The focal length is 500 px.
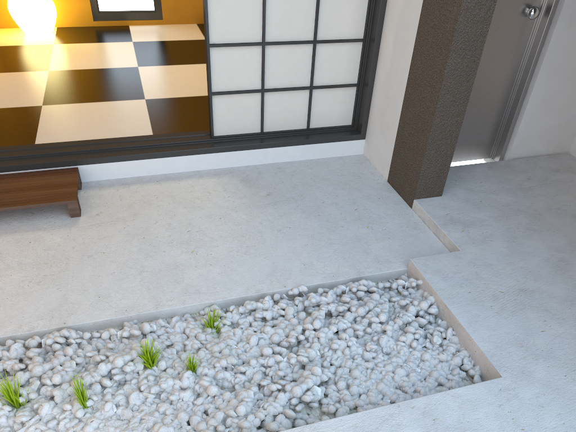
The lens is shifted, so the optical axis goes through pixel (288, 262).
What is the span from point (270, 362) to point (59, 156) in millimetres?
1770

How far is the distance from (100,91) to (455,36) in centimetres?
248

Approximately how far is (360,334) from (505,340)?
1.84 ft

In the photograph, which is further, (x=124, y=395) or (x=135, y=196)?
(x=135, y=196)

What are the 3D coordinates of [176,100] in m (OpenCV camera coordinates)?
(-0.77, -1.13, 3.46)

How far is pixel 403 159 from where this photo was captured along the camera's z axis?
277cm

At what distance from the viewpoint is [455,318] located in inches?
79.8

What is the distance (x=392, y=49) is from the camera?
2.71 meters

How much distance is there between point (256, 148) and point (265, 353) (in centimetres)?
151

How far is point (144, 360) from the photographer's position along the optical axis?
1.80 meters

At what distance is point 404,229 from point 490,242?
43 cm

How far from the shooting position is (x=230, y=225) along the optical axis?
8.38 ft

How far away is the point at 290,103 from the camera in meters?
3.01

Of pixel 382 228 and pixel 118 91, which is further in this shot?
pixel 118 91

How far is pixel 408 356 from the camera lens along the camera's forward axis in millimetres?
1959

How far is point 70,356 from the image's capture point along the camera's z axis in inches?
72.8

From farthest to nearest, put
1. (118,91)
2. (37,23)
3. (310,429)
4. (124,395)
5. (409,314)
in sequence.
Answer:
(37,23), (118,91), (409,314), (124,395), (310,429)

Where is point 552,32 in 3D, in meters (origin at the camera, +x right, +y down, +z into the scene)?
(1.44, -1.25, 2.71)

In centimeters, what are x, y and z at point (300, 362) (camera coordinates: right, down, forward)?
(5, 38, 191)

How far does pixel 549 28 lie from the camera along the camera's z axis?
271 centimetres

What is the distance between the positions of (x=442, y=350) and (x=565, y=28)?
6.51ft

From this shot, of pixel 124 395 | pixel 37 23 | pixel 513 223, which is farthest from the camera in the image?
pixel 37 23

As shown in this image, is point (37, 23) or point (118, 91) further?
point (37, 23)
